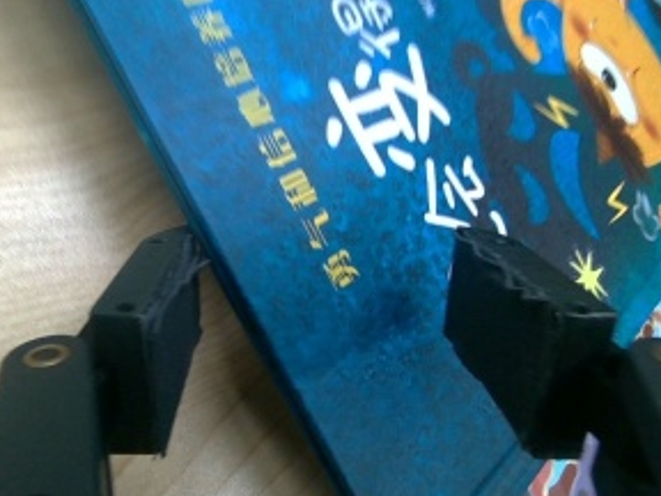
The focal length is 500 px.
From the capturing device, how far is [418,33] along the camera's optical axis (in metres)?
0.145

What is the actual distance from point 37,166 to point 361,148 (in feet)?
0.235

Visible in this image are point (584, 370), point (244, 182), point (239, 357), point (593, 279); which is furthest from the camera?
point (593, 279)

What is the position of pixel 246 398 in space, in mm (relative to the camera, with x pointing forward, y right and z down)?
(117, -20, 36)

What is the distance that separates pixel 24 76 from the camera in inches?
4.09

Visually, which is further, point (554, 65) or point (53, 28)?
point (554, 65)

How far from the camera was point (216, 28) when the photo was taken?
99mm

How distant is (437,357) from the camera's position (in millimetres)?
113

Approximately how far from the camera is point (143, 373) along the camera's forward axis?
0.209 feet

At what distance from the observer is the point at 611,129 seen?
201 millimetres

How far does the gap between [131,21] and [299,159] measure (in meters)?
0.041

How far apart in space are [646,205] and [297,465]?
16.7cm

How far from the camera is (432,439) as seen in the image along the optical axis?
0.342 ft

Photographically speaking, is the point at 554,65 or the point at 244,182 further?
the point at 554,65

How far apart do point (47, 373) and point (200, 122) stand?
53 mm

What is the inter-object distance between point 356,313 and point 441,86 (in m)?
0.078

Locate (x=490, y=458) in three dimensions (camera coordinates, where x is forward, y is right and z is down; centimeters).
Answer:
(11.3, 3.5, 4.7)

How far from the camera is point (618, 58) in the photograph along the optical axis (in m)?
0.217

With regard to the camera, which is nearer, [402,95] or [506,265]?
[506,265]

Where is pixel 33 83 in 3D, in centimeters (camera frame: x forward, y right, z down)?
(10.5, -6.6, -3.7)

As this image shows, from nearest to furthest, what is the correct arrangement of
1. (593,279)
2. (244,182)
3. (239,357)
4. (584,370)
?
(584,370) < (244,182) < (239,357) < (593,279)

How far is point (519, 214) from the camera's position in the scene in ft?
0.510

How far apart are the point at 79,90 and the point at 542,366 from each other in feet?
0.359
